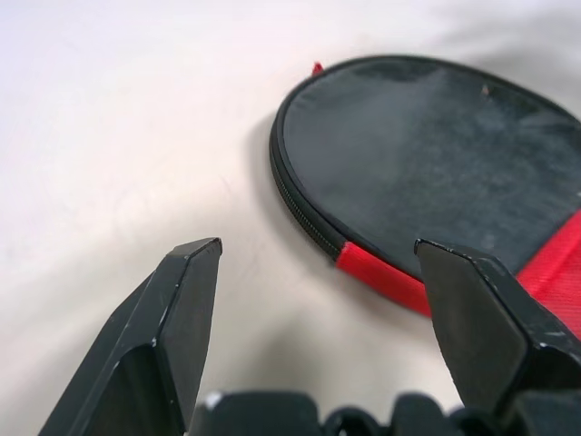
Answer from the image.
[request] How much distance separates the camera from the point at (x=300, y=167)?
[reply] It's 170 mm away.
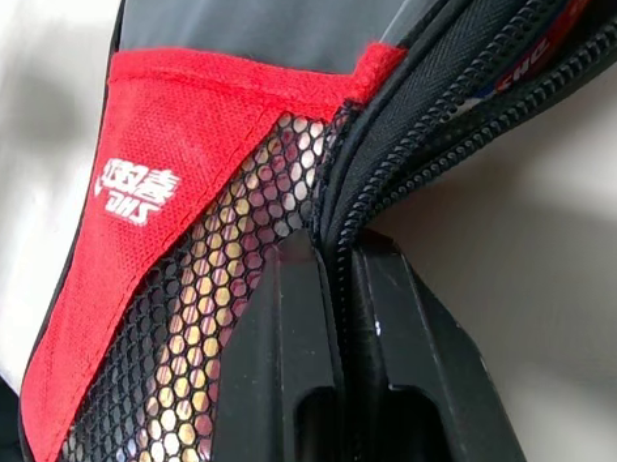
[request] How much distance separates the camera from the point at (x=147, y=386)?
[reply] It's 113 mm away.
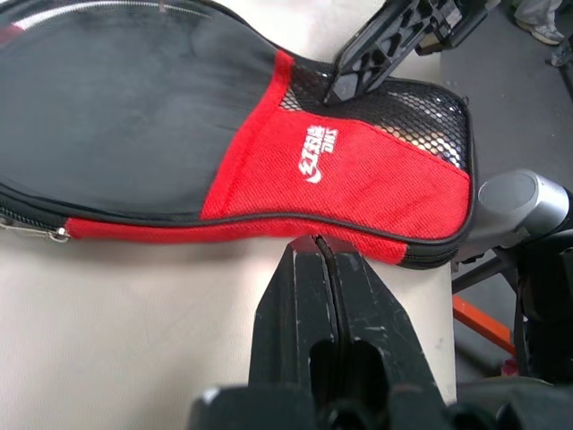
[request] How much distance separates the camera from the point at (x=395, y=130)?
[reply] It's 195 mm away.
